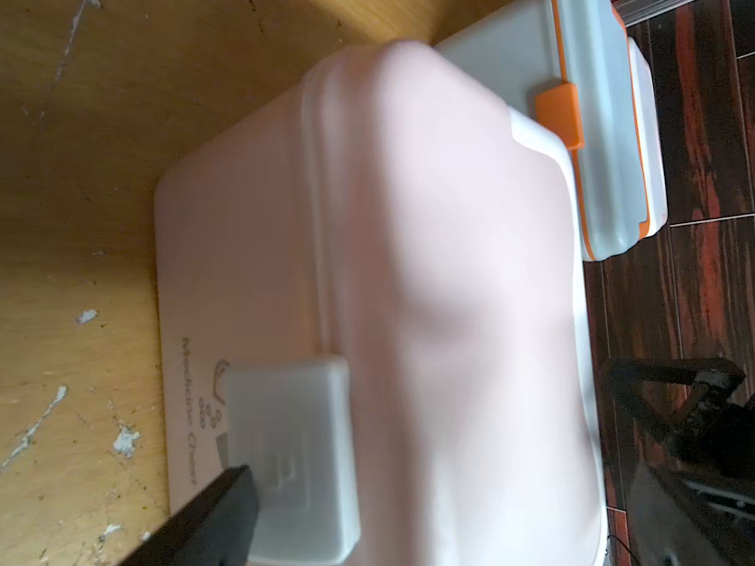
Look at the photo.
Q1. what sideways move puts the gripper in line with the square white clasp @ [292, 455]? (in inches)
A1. left 1.4 in

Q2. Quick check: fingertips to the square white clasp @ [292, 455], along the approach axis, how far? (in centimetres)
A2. approx. 0.6 cm

